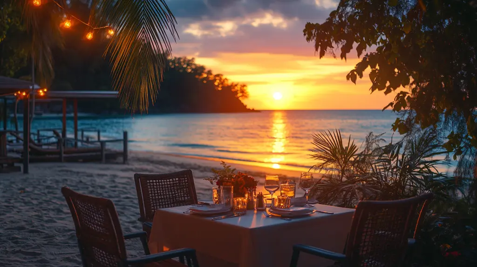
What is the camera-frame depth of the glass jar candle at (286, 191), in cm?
327.0
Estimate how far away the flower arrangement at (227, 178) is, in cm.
329.3
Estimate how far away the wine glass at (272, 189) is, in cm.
329.7
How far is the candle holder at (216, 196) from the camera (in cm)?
343.6
